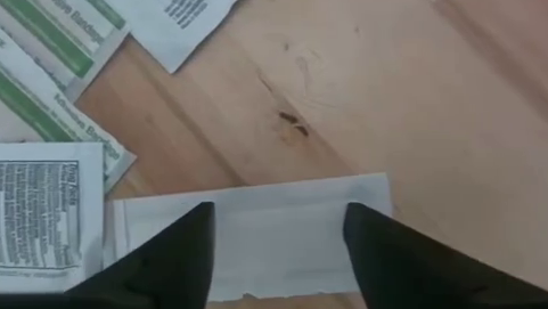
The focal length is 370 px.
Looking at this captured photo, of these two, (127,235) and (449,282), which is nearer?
(449,282)

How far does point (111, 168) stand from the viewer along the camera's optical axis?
0.324ft

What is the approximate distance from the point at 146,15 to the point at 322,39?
0.048 m

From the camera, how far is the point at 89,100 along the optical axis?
0.326ft

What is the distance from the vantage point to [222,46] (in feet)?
0.320

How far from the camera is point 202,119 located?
3.89 inches

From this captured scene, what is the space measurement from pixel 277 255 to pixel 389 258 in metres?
0.030

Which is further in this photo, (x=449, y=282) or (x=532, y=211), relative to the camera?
(x=532, y=211)

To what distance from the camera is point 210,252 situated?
0.303 feet

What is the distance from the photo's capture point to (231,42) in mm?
97

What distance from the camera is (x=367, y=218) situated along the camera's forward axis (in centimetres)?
9.5

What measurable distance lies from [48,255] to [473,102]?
121 mm

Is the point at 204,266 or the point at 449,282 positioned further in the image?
the point at 204,266

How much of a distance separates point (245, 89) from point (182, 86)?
1.7cm

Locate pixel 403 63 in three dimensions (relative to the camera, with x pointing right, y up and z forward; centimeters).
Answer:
(3.3, 2.3, 9.6)

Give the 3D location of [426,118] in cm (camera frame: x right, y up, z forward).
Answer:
(3.9, 0.9, 9.7)

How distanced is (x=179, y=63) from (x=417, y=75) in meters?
0.062

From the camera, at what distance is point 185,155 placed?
9.9 cm

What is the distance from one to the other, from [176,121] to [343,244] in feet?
0.183

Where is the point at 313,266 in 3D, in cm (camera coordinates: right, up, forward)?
(1.0, -3.0, 10.0)

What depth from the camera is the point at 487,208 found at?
9.7 cm
